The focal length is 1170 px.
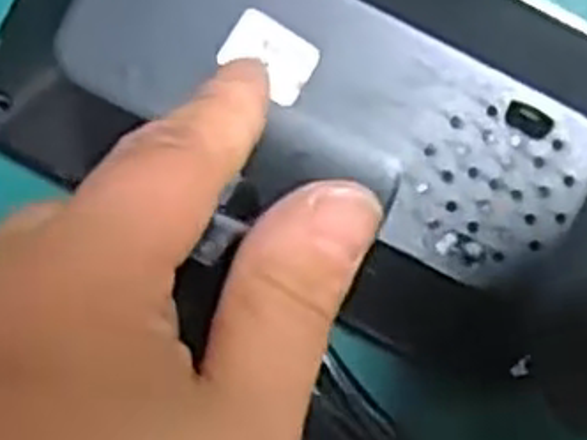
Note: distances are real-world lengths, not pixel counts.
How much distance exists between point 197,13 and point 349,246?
0.075m

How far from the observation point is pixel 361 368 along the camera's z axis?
28.2 centimetres

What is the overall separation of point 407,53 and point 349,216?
0.194ft

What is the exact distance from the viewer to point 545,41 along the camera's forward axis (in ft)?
0.942

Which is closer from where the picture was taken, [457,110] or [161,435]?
[161,435]

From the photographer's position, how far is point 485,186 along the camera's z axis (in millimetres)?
272

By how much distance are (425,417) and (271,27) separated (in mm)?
101

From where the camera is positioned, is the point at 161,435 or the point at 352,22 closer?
the point at 161,435

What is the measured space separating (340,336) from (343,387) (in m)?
0.013

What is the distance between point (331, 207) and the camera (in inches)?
9.01

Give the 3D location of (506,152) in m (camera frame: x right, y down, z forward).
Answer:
(0.050, -0.016, 0.272)

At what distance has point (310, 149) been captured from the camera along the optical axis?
10.71 inches

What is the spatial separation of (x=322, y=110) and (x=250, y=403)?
0.083 m

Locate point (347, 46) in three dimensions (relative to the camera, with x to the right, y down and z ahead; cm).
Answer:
(1.3, -4.0, 27.3)

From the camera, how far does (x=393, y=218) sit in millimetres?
273

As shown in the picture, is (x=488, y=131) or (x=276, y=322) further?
(x=488, y=131)

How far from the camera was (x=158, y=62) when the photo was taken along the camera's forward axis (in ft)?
0.897

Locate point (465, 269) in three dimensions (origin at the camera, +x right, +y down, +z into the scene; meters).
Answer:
(0.041, 0.012, 0.274)

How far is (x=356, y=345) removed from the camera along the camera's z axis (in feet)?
0.919

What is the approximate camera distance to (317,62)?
10.74 inches

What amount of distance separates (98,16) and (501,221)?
0.104 metres
